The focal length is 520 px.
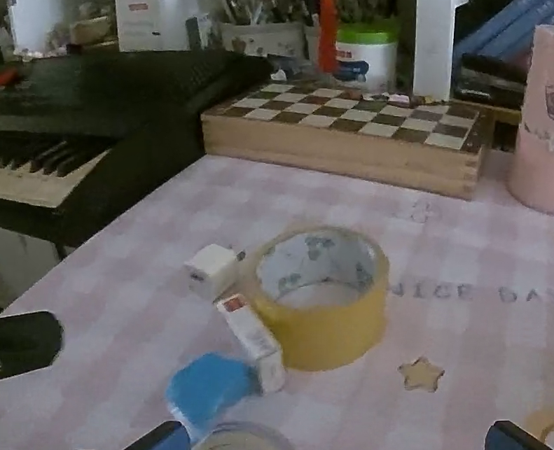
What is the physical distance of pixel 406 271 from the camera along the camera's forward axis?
0.363 meters

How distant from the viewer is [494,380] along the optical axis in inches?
10.61

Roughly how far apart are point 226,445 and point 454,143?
0.331 m

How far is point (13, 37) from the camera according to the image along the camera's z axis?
35.90 inches

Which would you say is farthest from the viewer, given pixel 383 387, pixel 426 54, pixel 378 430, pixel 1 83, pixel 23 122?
pixel 1 83

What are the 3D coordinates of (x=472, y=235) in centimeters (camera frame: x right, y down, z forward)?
(15.5, 0.6, 40.0)

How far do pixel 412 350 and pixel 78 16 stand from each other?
3.443 feet

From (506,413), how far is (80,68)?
76.1cm

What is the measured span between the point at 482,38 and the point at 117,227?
0.472 meters

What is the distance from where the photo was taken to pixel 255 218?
439 millimetres

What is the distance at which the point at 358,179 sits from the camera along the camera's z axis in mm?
489

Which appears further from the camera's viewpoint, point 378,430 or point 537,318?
point 537,318

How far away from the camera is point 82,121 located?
609 millimetres

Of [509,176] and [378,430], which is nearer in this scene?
[378,430]

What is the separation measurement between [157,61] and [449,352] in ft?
1.934

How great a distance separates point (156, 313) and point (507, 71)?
48.5 cm

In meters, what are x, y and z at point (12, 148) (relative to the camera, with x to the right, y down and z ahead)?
(-0.343, -0.109, 0.617)

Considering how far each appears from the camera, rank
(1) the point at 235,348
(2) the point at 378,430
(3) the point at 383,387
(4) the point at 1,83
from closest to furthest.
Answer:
(2) the point at 378,430 < (3) the point at 383,387 < (1) the point at 235,348 < (4) the point at 1,83

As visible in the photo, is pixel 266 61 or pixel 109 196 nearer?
pixel 109 196

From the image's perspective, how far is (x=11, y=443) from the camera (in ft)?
0.829

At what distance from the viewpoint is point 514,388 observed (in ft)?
0.862

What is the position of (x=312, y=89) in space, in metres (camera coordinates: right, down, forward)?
(0.039, -0.158, 0.595)

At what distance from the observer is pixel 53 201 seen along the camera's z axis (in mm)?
482
